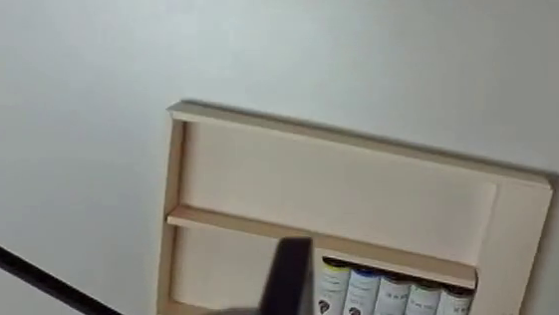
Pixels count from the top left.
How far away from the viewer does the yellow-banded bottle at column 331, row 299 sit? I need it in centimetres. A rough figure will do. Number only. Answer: 57
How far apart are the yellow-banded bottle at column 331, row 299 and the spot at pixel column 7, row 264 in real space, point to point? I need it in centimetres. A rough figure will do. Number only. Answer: 29
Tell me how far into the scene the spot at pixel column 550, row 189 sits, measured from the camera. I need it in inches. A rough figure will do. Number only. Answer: 20
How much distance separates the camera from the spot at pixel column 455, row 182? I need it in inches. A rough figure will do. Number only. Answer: 21
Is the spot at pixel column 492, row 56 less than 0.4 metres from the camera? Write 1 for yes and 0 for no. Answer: 0
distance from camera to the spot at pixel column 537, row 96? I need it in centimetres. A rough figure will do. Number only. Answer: 51
